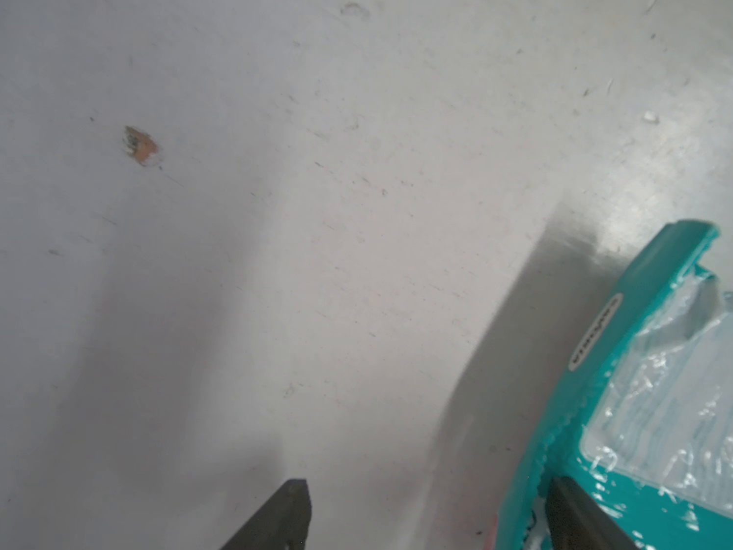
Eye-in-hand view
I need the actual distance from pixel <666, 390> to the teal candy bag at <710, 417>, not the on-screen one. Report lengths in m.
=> approximately 0.015 m
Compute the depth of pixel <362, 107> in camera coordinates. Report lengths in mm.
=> approximately 98 mm
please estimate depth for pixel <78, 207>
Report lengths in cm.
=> approximately 11.7 cm
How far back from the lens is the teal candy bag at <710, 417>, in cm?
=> approximately 7.5 cm
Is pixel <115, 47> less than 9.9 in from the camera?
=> yes
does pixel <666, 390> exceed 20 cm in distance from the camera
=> no
